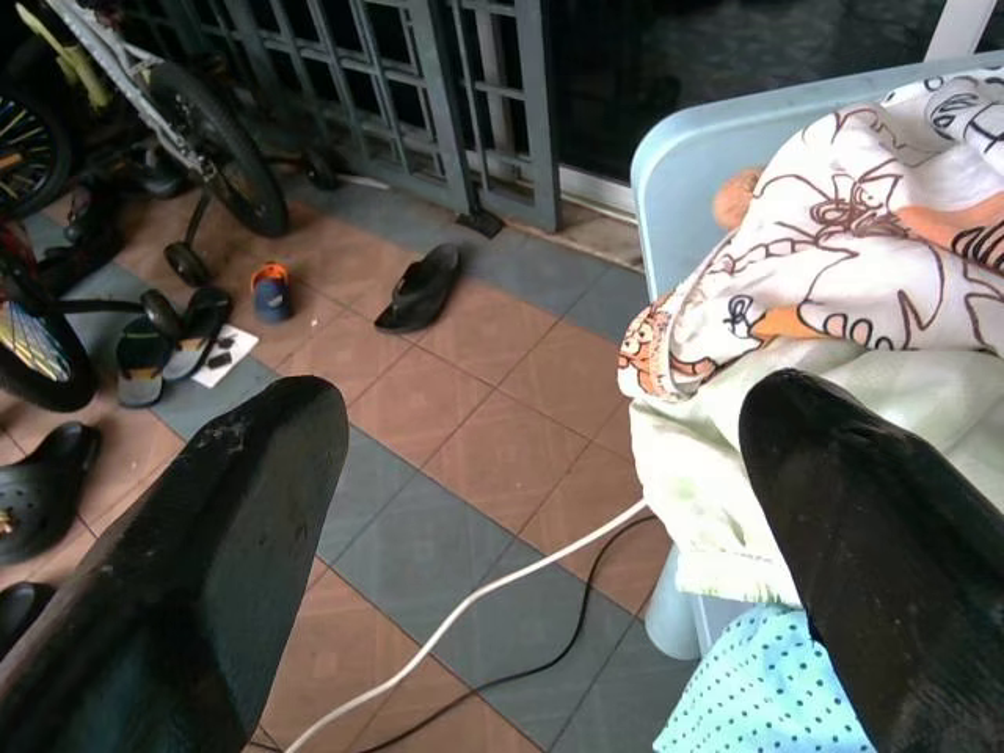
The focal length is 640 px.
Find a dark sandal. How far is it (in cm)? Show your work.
Location: (424, 289)
Opposite edges: (402, 278), (444, 302)
Size in pixels = √((444 − 402)² + (302 − 278)²) = 48 px
True size ≈ 9.4 cm
Depth = focal length × true size / size in pixels = 640 × 9.4 / 48 = 125.3 cm
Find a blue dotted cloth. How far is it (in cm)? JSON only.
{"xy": [764, 694], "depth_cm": 22.4}
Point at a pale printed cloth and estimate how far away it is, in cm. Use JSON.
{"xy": [866, 243], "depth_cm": 19.6}
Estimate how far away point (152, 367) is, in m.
1.180
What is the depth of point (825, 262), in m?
0.205
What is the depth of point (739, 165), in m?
0.351
